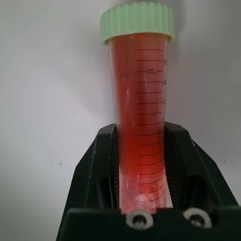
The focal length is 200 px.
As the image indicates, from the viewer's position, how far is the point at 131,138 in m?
0.087

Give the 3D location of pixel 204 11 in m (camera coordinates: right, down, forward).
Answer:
(0.041, -0.053, 0.095)

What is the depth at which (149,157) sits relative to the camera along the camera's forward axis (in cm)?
8.9

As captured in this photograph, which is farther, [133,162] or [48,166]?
[48,166]

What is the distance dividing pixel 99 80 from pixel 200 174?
72 mm

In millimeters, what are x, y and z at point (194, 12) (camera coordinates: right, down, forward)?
(36, -52, 95)

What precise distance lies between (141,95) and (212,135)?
0.053 m

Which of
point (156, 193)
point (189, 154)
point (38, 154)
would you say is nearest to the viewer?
point (189, 154)

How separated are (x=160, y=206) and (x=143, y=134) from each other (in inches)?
1.59

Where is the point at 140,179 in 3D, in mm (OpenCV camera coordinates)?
(9, 27, 93)

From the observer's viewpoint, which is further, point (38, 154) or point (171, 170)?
point (38, 154)

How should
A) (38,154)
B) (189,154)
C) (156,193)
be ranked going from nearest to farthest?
(189,154), (156,193), (38,154)

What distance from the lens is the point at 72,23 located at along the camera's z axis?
104mm

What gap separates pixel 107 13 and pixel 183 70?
47mm

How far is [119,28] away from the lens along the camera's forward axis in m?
0.074

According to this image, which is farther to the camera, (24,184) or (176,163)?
(24,184)

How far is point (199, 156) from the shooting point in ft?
0.228

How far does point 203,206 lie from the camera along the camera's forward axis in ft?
0.206

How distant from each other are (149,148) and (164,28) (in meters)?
0.049

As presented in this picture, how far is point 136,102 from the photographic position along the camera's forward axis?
81 millimetres

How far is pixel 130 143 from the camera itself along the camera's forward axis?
0.088 meters

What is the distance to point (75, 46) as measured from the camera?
0.107 m
